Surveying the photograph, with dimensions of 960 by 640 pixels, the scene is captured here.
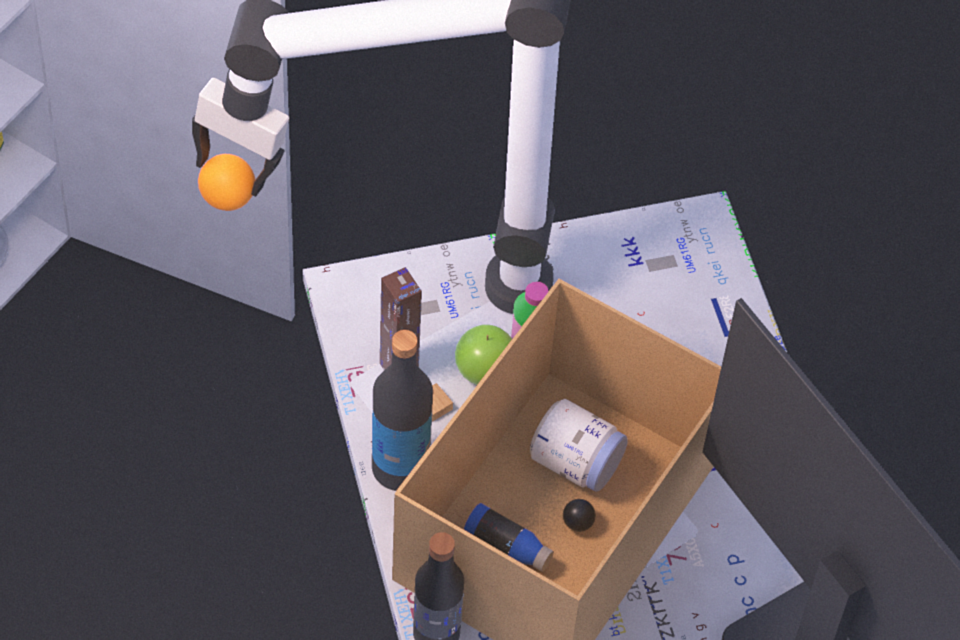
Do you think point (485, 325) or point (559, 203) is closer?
point (485, 325)

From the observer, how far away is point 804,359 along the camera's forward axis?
181.20 inches

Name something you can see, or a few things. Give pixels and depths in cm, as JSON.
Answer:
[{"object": "bottle", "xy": [400, 414], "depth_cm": 320.3}]

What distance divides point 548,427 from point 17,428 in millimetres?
1441

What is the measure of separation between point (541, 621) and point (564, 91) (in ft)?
6.436

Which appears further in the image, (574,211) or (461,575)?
(574,211)

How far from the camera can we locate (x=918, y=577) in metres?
2.868

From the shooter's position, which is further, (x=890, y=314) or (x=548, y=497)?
(x=890, y=314)

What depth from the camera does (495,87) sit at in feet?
16.133

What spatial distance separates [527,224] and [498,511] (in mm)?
376

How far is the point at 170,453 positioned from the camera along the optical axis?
4.440 m

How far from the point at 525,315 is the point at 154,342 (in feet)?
4.347

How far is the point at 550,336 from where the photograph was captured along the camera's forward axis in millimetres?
3376

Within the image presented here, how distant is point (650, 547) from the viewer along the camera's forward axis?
327.9 centimetres

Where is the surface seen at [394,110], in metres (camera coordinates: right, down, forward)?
(-0.162, -0.396, 4.876)

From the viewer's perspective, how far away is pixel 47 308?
15.074ft

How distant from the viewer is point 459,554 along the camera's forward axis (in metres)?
3.124

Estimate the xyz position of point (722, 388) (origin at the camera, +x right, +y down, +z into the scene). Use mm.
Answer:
(291, 82, 3101)
